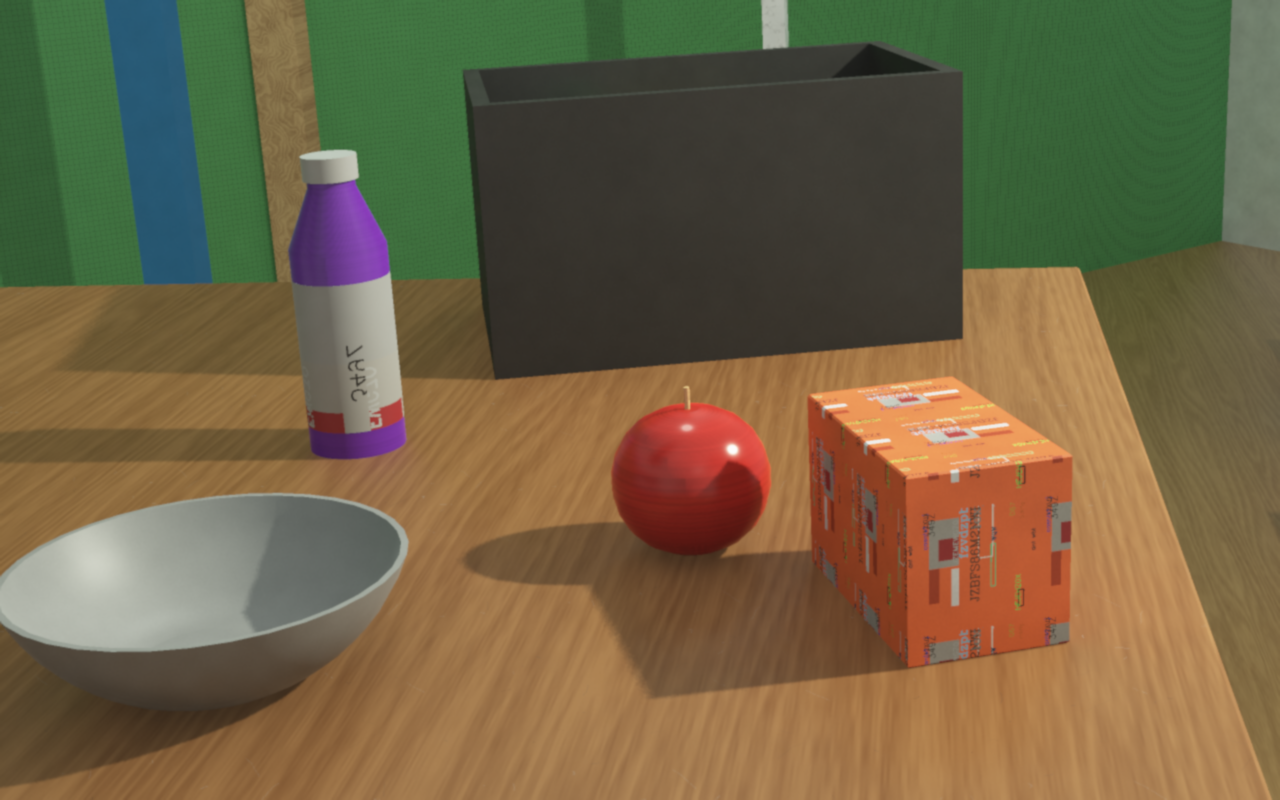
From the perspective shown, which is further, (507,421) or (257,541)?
(507,421)

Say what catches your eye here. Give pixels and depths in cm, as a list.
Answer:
- bottle [344,315]: 95.0 cm
- bowl [204,597]: 77.0 cm

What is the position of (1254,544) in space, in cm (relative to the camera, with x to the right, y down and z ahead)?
(104.7, 24.6, 302.7)

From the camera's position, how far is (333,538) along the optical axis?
2.529 feet

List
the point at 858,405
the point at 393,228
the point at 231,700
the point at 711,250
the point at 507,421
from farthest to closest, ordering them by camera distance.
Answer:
the point at 393,228 > the point at 711,250 > the point at 507,421 > the point at 858,405 > the point at 231,700

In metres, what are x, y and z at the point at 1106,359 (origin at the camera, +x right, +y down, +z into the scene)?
(0.283, -0.025, 1.077)

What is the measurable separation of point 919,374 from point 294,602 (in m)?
0.451

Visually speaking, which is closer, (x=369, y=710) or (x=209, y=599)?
(x=369, y=710)

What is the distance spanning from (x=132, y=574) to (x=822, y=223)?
1.672 ft

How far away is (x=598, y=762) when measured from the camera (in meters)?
0.633

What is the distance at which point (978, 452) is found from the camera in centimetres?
69.0

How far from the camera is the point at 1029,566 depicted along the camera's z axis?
691mm

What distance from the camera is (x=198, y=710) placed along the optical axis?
2.254ft

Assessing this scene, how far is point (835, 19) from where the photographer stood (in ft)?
14.060

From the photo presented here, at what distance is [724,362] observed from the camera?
111.6 centimetres

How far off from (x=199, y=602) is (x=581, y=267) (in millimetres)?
398

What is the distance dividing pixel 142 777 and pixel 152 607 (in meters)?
0.132

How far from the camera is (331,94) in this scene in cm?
363.7
